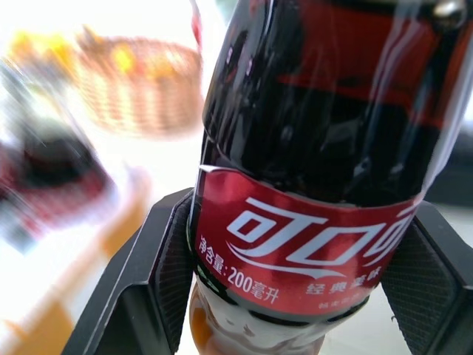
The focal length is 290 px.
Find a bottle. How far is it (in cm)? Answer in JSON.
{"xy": [290, 186], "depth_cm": 5.3}
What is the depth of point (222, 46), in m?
0.062
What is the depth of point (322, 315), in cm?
6.3
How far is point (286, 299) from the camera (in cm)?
6.0
